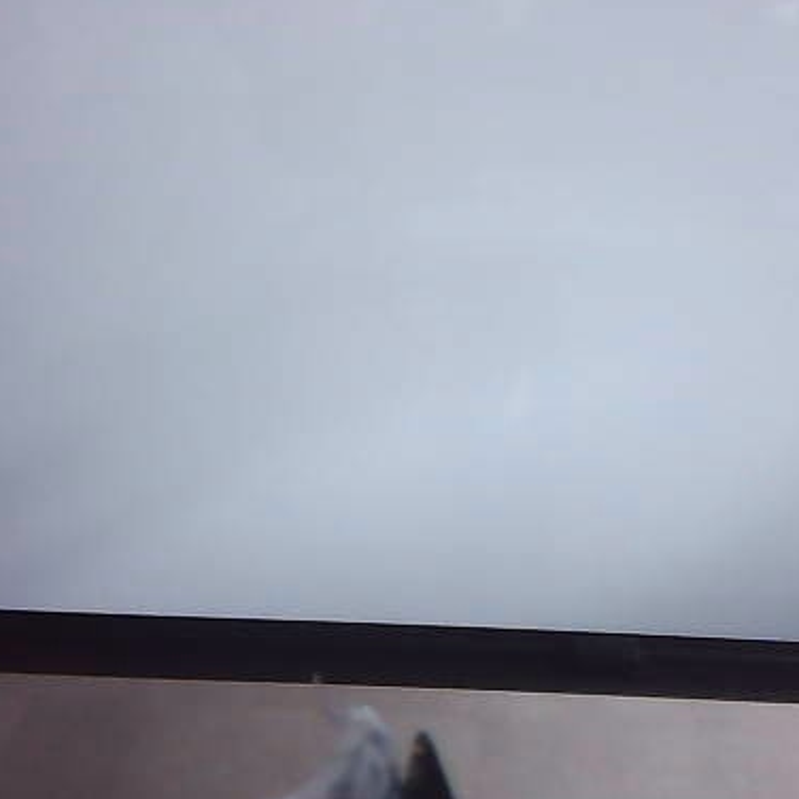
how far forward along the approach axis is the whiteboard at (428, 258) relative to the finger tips approx. 30.0 centimetres
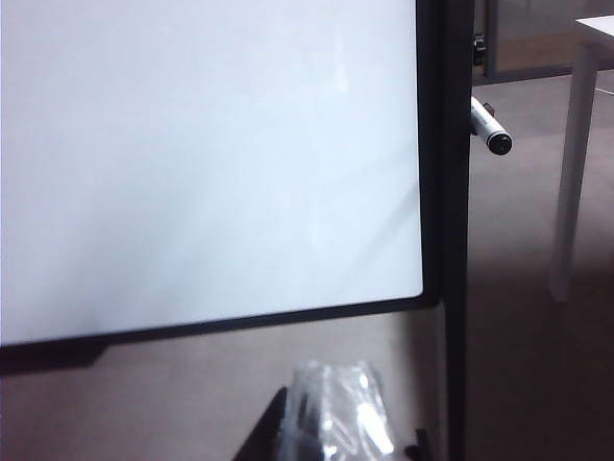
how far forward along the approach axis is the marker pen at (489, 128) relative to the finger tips approx. 26.9 centimetres
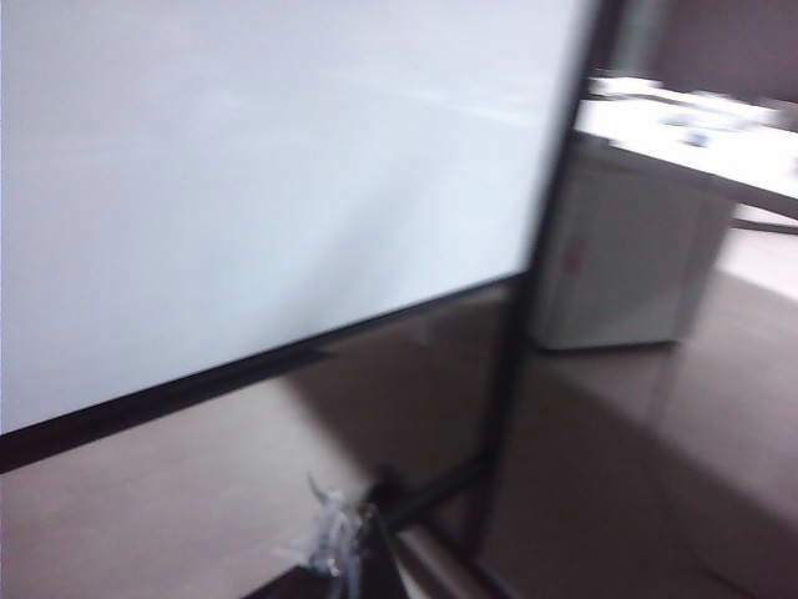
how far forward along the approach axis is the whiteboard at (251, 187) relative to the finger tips approx. 37.3 centimetres
